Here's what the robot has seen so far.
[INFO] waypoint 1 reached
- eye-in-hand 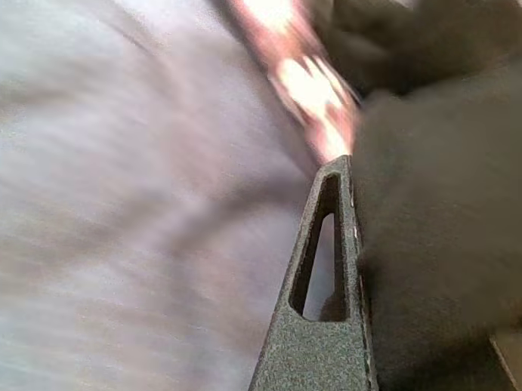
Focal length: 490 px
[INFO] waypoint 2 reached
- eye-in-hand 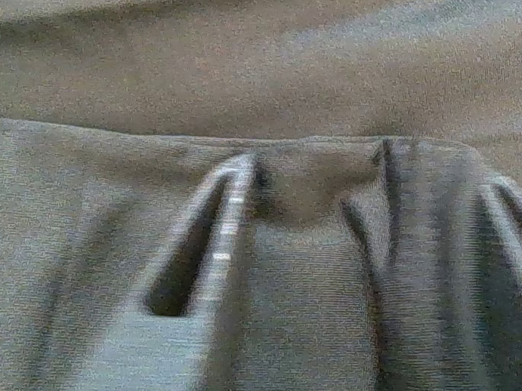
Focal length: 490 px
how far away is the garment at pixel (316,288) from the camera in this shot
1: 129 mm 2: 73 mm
1
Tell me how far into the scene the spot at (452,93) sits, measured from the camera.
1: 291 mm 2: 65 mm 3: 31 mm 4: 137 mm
4
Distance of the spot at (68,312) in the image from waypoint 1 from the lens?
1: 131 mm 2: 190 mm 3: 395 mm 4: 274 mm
2
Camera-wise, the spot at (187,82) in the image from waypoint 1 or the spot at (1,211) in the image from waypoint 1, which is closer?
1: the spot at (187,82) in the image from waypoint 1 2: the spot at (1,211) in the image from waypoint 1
2
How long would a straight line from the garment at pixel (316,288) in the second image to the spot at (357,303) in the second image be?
11 mm
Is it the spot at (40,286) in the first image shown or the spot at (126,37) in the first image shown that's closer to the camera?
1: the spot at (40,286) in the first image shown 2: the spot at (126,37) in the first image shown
1
